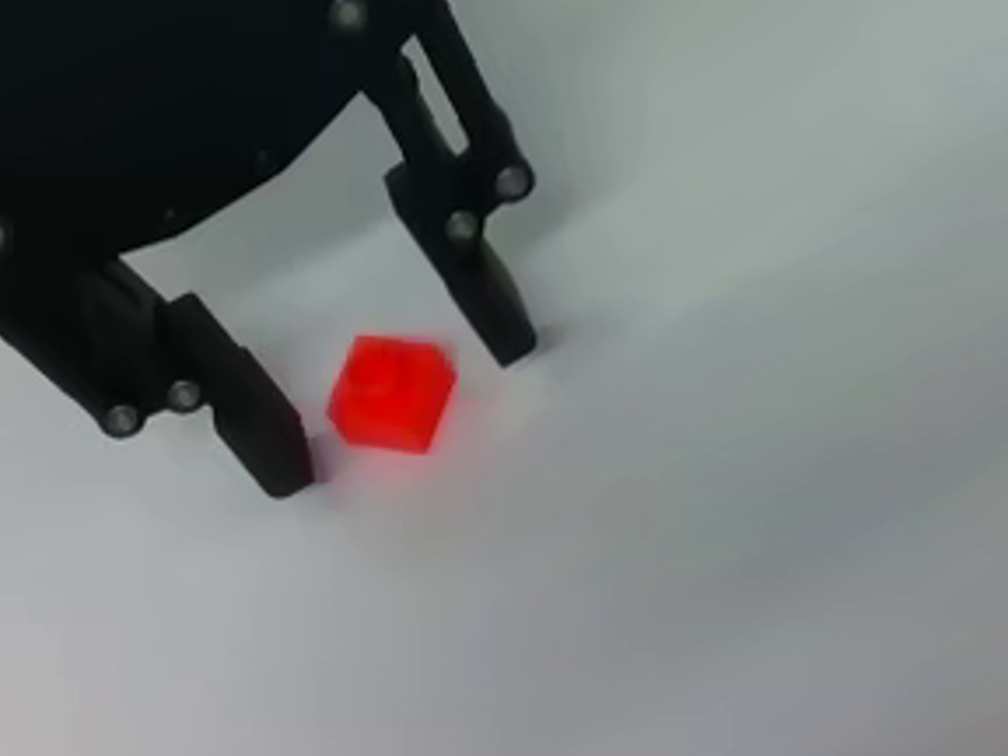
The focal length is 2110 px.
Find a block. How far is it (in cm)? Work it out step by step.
Position in the image: (390, 393)
Opposite edges: (334, 387), (449, 400)
Apparent span = √((449 − 334)² + (400 − 387)²) = 116 px
Actual span ≈ 1.9 cm
Distance from the camera = focal length × actual span / apparent span = 2110 × 1.9 / 116 = 34.6 cm
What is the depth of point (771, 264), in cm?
33.9
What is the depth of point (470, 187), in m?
0.320
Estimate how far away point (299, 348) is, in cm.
36.4
